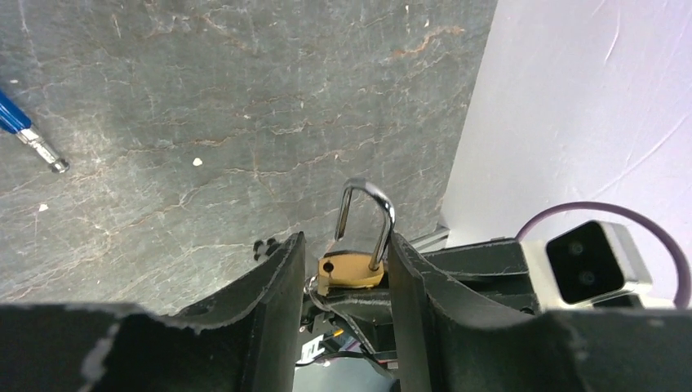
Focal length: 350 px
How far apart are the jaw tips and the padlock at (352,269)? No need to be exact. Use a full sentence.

Right now, the padlock at (352,269) is 0.02 meters from the gripper tips.

